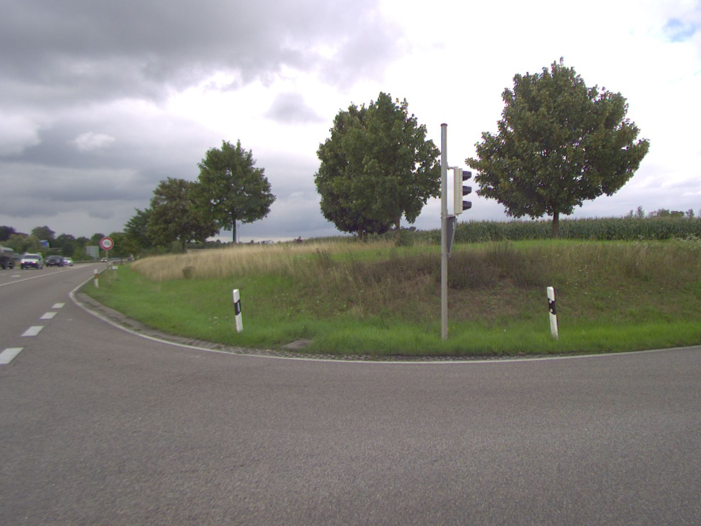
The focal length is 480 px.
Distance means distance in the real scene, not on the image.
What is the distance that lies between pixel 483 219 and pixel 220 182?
21050mm

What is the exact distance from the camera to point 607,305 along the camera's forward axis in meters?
11.8

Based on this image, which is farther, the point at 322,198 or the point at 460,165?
the point at 322,198

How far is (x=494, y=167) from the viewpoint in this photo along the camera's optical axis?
78.2 ft

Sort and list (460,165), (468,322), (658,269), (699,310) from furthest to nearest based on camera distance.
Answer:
(658,269) > (699,310) > (468,322) > (460,165)

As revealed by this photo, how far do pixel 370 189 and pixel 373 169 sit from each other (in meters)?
2.11

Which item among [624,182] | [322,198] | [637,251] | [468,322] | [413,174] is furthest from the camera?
[322,198]

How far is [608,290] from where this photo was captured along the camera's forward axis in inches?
493

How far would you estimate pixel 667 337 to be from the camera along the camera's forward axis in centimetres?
833

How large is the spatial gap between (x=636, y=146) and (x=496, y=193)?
6.97 metres

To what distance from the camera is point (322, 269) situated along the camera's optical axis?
13.7 meters

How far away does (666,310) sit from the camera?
37.9ft

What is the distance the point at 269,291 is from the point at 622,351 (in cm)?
929

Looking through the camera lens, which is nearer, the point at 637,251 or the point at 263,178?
the point at 637,251

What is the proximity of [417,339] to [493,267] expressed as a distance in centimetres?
559

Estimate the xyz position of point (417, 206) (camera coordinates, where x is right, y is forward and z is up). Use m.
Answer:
(2.69, 18.92, 2.18)

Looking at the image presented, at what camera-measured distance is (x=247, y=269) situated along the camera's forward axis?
1730 centimetres

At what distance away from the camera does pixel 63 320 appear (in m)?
11.7

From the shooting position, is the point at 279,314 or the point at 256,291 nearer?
the point at 279,314

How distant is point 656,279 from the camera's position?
13.2 meters

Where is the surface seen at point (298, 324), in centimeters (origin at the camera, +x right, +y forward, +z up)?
(-108, 1016, -124)

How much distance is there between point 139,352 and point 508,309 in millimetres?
8058

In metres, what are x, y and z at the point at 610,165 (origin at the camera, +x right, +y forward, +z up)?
(12.76, 22.71, 4.60)
